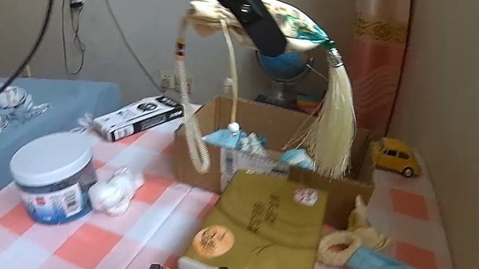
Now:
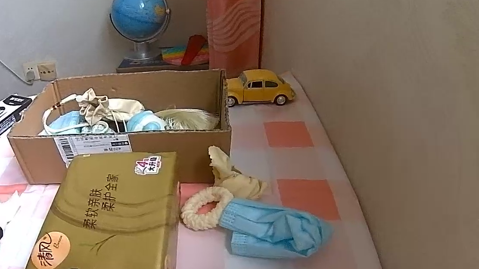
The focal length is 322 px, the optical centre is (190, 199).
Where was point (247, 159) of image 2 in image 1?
[375, 216]
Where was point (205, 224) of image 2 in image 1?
[335, 260]
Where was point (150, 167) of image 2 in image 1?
[307, 199]
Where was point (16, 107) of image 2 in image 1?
[168, 108]
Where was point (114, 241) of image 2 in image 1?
[272, 249]
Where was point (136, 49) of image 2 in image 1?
[274, 87]
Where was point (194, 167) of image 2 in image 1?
[333, 210]
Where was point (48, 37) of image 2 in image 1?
[191, 52]
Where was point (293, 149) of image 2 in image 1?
[412, 219]
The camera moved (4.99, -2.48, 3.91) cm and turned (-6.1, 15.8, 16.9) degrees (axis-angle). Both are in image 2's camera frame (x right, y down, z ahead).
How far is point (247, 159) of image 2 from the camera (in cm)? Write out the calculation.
In image 1: (375, 216)
Lens distortion: too large to triangulate
Depth by eye ≈ 34.6 cm
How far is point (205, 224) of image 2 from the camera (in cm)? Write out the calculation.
In image 1: (335, 260)
Lens distortion: too large to triangulate
Depth by eye ≈ 27.4 cm
